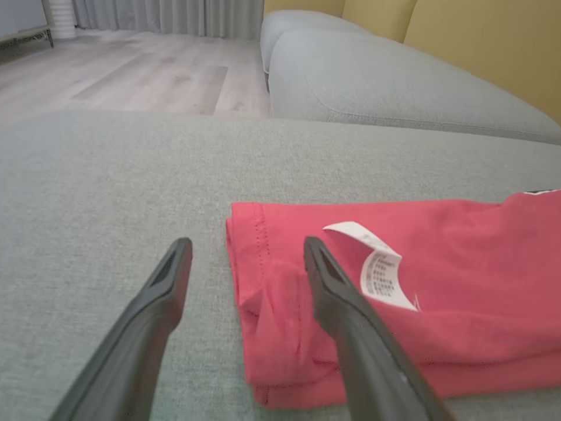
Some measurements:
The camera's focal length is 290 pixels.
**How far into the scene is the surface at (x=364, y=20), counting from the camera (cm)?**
191.9 centimeters, roughly.

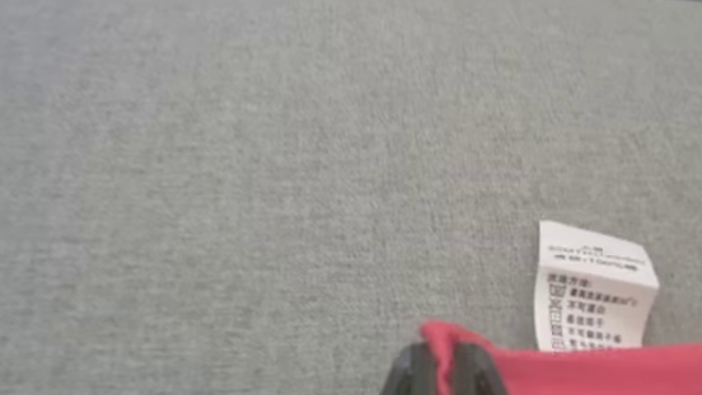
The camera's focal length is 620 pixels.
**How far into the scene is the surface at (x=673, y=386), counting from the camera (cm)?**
11.9 centimeters, roughly.

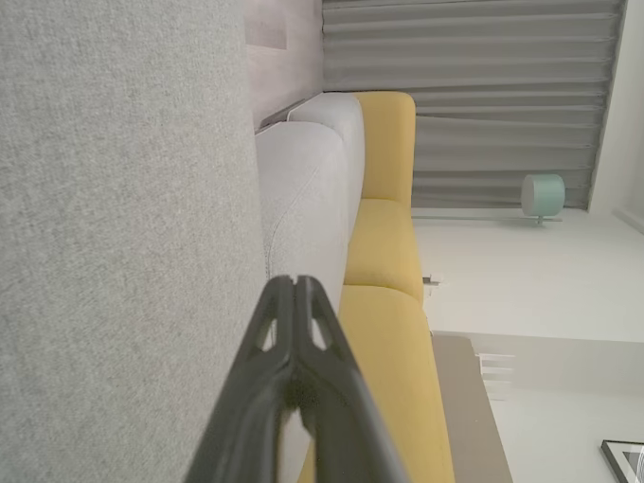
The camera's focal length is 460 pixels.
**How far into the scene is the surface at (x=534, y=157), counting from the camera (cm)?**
361.5 centimeters, roughly.

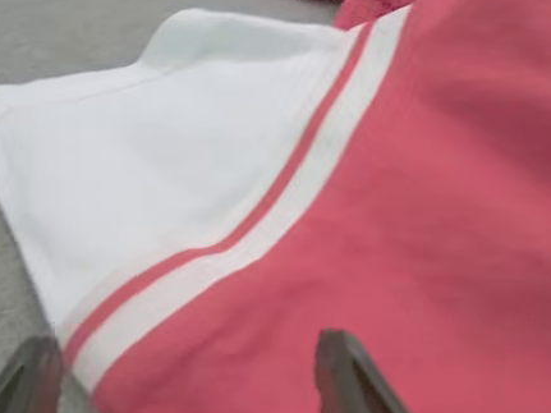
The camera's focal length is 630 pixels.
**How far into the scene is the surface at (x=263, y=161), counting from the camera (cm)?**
17.6 centimeters, roughly.

